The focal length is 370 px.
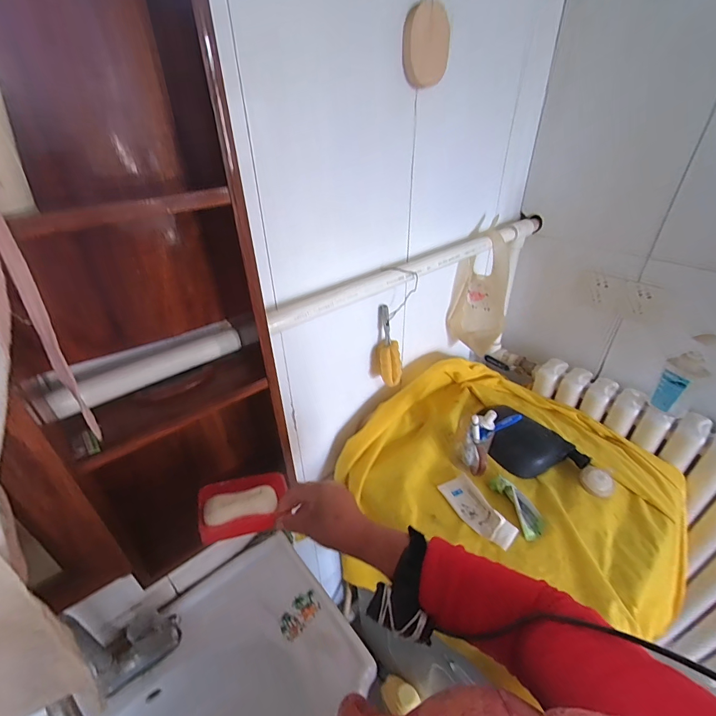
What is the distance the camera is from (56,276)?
0.377 m

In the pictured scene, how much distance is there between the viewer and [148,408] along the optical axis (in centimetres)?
43.9

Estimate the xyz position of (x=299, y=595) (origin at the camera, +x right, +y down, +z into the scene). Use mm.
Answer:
(-113, 458, 704)

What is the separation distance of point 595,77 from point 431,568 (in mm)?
1188

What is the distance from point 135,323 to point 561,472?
800 millimetres

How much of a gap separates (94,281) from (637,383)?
1.111 metres

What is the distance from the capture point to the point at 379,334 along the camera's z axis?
2.553ft

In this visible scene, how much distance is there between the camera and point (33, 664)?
1.044 ft

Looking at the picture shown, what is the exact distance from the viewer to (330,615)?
67.4 cm

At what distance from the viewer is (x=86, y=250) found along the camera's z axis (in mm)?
383

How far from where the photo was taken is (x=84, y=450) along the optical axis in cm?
37.7

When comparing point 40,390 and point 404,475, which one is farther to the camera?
point 404,475

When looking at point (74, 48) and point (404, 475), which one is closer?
point (74, 48)

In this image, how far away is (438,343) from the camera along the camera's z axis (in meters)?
0.983

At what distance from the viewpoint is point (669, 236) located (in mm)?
748

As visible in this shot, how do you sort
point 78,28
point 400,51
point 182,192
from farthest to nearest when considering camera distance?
point 400,51 > point 182,192 > point 78,28

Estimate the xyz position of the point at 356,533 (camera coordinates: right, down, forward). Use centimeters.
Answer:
(-0.2, 21.0, 43.8)

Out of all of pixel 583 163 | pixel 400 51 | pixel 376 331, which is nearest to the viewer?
pixel 400 51

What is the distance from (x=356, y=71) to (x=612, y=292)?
729 millimetres

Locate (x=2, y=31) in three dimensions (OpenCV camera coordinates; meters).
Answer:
(-0.285, -0.262, 0.293)

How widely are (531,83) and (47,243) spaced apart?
3.264ft

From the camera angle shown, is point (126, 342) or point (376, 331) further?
point (376, 331)

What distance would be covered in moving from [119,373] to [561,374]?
936mm
